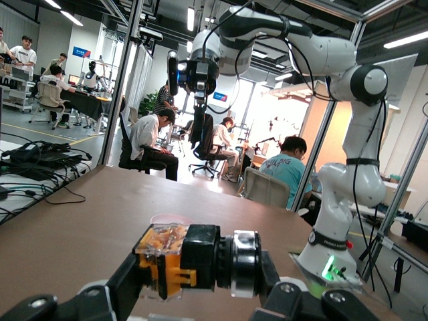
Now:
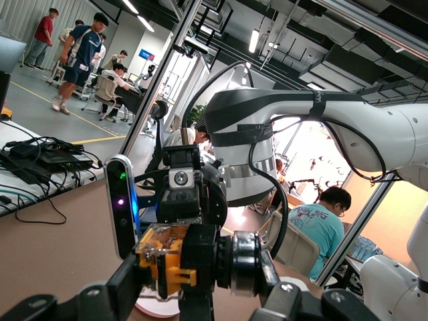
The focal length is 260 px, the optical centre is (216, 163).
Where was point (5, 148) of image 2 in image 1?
[2, 157]
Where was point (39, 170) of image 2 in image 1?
[44, 168]
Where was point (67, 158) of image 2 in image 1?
[60, 156]
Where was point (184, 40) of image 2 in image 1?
[139, 31]
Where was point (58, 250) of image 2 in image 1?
[91, 217]
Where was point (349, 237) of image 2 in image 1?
[308, 167]
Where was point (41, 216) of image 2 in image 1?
[65, 199]
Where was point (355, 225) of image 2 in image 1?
[311, 157]
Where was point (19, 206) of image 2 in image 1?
[44, 194]
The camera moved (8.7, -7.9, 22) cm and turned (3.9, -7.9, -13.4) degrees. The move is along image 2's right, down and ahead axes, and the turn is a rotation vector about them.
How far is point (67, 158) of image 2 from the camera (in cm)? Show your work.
Match in image 1: (60, 156)
Lens distortion: small
Without the rotation = (60, 156) rotated by (-3.9, 7.9, 13.4) degrees = (109, 144)
Disparity in x = 109 - 67 = 42 px
Pixels from centre = 109 - 216 = -107 px
Depth = (focal length × move right - pixels from centre × move ahead) / disparity = (260 × 8.7 - (-107) × 22) / 42 = (2262 - (-2354)) / 42 = 4616 / 42 = 109.9 cm
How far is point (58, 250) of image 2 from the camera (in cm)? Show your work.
Match in image 1: (91, 217)
Lens distortion: small
Without the rotation = (91, 217) rotated by (-3.9, 7.9, 13.4) degrees = (121, 207)
Disparity in x = 121 - 58 = 63 px
Pixels from centre = 121 - 216 = -95 px
Depth = (focal length × move right - pixels from centre × move ahead) / disparity = (260 × 8.7 - (-95) × 22) / 63 = (2262 - (-2090)) / 63 = 4352 / 63 = 69.1 cm
